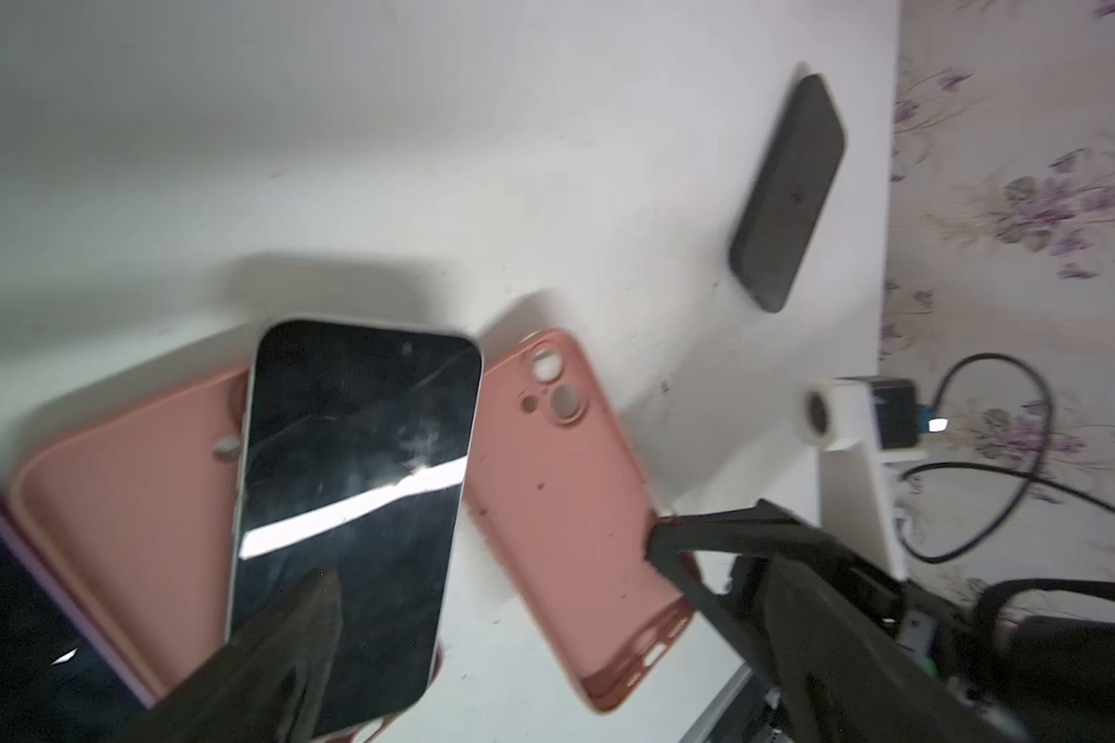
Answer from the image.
If the image is split into two equal columns numbered 0 and 1 from the left, which holds the phone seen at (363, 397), column 0 or column 1?
Column 0.
Imagine wiping the image blank with a sideways stroke beginning at the right border. Does the phone vanish ahead of the centre point?
No.
